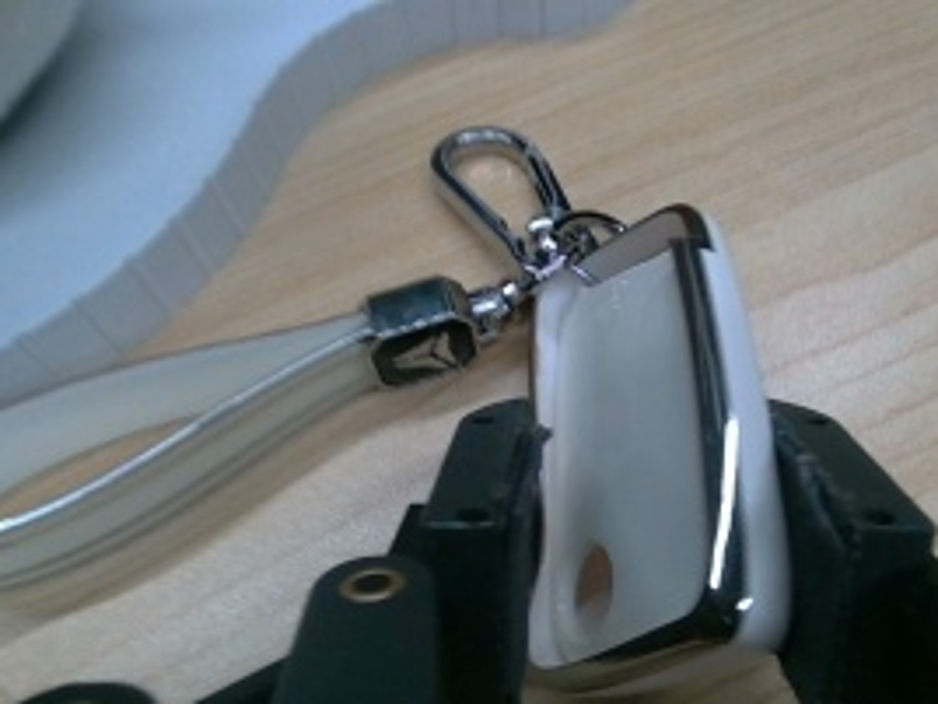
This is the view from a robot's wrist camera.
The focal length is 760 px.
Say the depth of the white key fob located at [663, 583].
0.078m
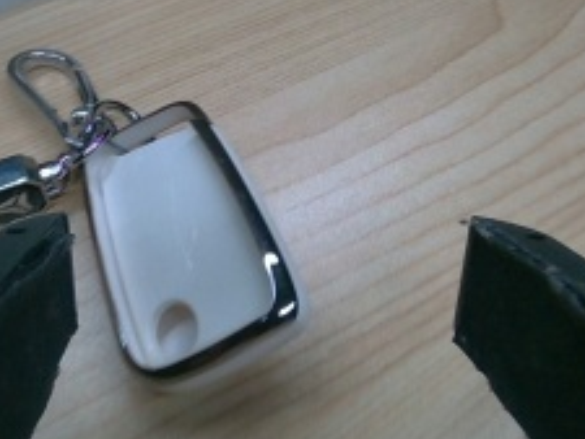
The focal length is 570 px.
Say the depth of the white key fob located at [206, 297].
0.119m
